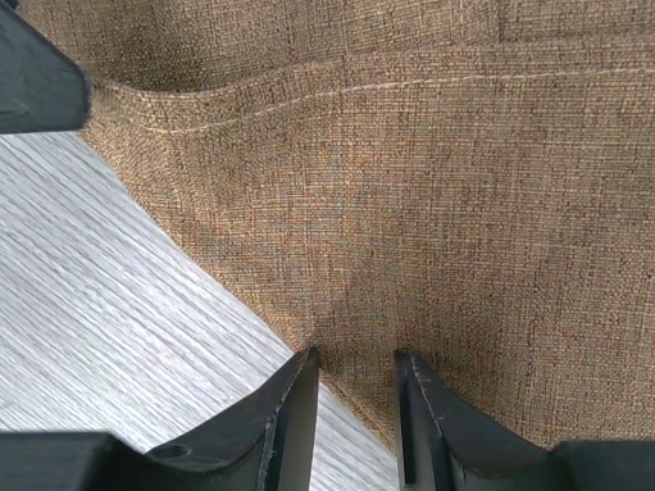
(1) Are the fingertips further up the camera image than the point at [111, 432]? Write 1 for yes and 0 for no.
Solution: 1
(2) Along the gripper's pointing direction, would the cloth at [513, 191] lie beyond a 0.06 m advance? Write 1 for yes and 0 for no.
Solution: 0
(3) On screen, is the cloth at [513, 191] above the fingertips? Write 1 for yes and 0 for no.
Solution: 1
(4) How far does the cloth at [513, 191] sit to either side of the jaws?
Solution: Right by 41 mm
